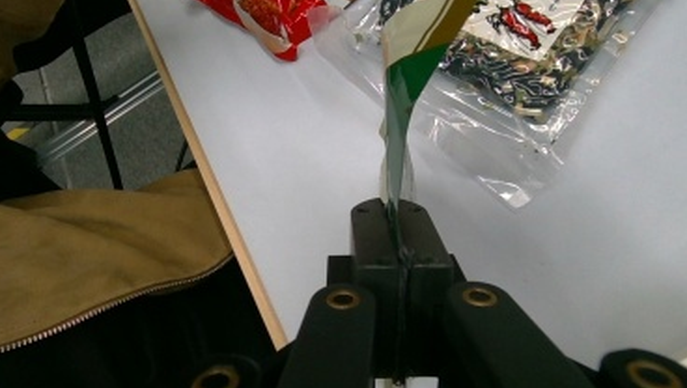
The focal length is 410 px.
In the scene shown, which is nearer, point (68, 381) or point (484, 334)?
point (484, 334)

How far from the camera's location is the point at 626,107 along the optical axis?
0.791 ft

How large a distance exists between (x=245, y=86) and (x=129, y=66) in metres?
1.295

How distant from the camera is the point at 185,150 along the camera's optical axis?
1.195 meters

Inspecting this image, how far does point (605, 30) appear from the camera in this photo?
0.817 ft

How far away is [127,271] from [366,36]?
0.845ft

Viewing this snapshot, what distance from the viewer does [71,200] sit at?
0.387m

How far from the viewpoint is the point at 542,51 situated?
0.835 ft

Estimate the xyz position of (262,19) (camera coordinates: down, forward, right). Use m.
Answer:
(-0.139, 0.326, -0.064)

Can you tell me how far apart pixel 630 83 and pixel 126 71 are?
1506 millimetres

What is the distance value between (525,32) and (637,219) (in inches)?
5.25

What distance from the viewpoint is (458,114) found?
26.1 centimetres

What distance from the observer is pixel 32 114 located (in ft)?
3.919

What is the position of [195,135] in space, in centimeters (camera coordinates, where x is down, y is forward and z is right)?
(-4.9, 34.3, -12.4)

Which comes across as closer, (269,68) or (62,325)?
(62,325)

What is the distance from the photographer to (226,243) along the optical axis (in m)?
0.362

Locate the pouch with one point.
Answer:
[413, 64]

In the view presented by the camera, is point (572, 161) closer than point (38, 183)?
Yes
